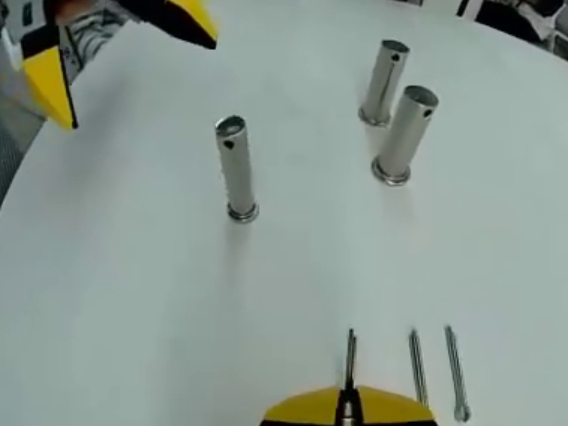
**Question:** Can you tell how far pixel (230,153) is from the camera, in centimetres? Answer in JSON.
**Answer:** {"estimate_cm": 13.8}

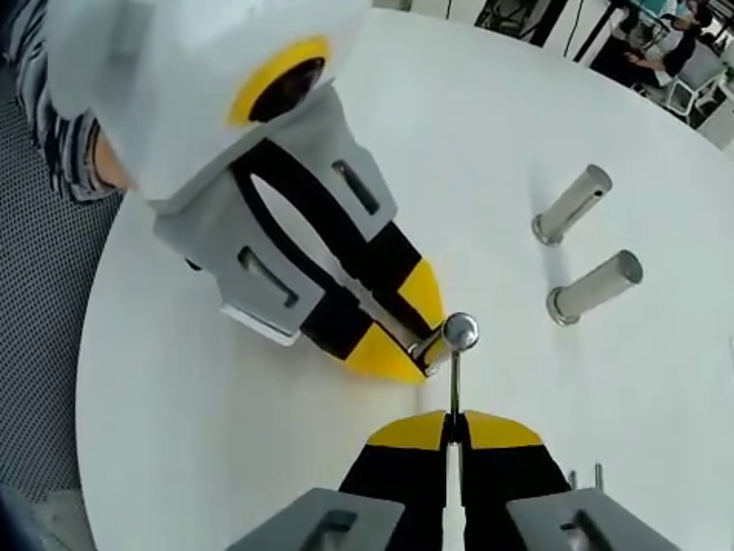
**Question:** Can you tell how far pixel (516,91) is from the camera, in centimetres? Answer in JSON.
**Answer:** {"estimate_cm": 27.6}

